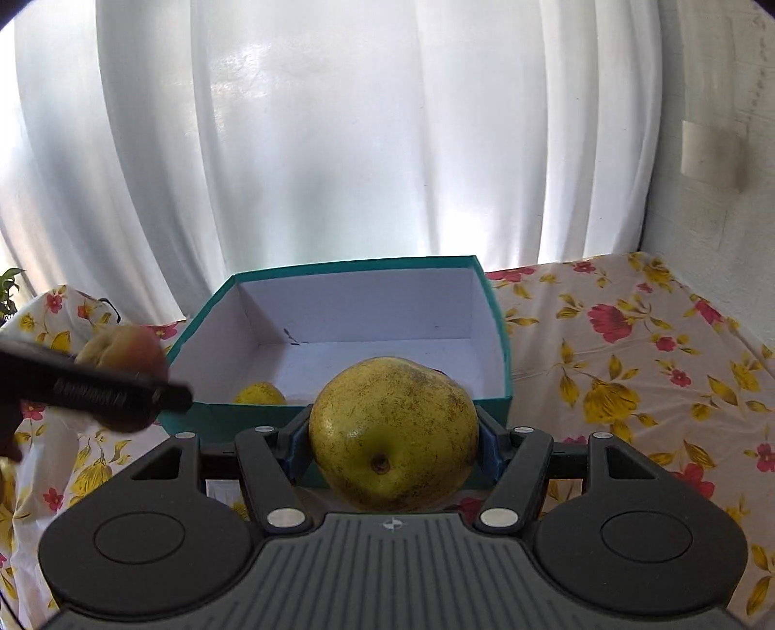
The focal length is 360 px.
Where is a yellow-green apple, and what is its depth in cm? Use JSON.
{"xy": [394, 432], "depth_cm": 9.5}
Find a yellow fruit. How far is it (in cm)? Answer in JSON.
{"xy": [260, 393], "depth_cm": 30.3}
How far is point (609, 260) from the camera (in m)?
0.548
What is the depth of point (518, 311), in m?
0.463
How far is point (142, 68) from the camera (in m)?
0.286
